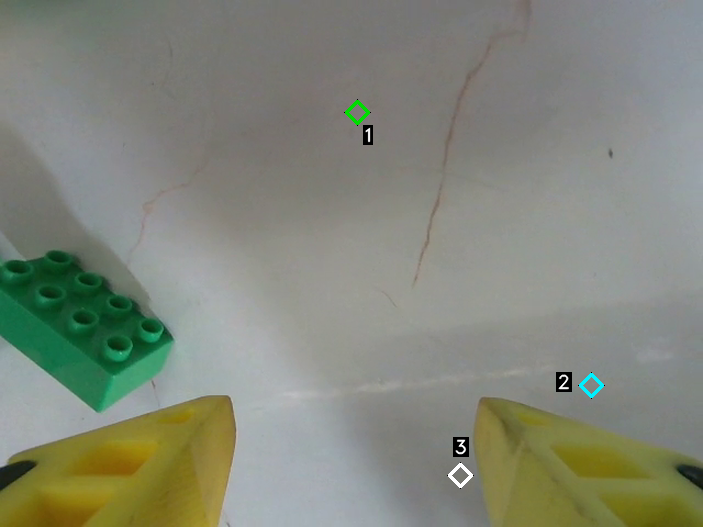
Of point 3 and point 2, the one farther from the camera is point 3.
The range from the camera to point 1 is 129 millimeters.
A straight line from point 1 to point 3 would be 127 millimeters long.
